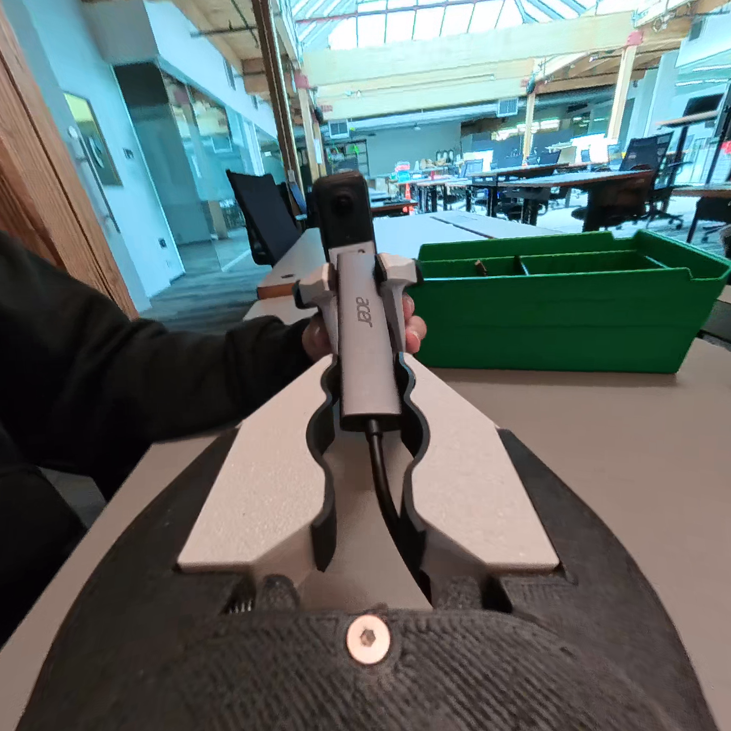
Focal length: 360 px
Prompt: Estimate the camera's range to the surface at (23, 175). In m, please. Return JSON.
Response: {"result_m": 0.643}

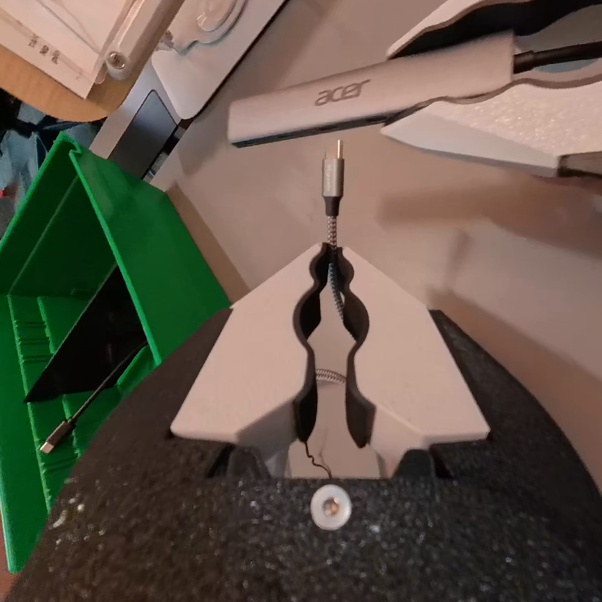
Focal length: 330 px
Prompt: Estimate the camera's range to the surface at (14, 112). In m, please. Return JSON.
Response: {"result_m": 2.108}

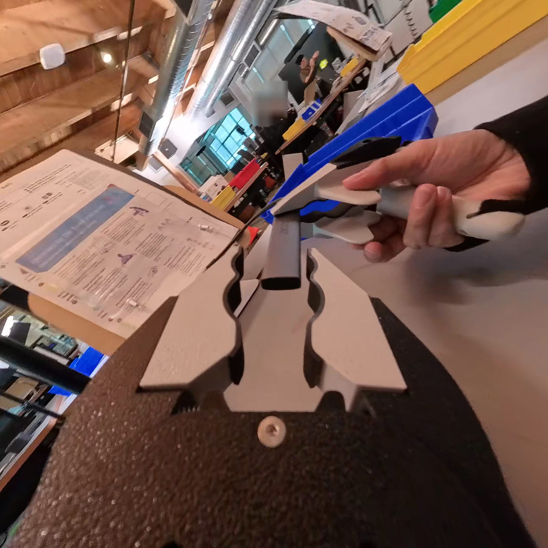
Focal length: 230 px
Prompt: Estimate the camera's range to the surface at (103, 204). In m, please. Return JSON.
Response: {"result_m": 0.446}

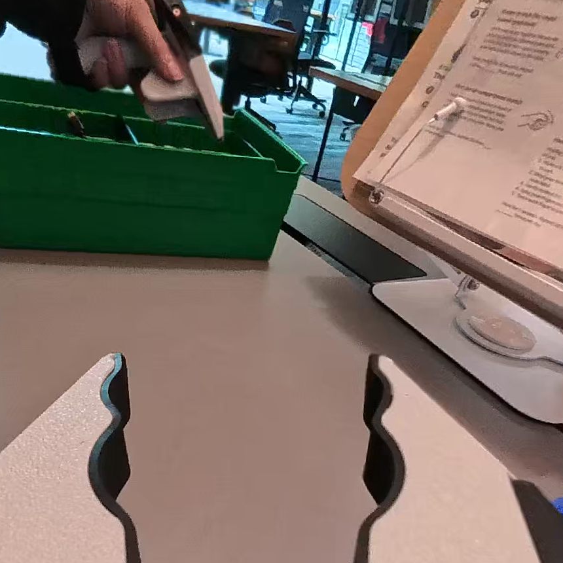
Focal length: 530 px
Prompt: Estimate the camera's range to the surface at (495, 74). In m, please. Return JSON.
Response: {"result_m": 0.459}

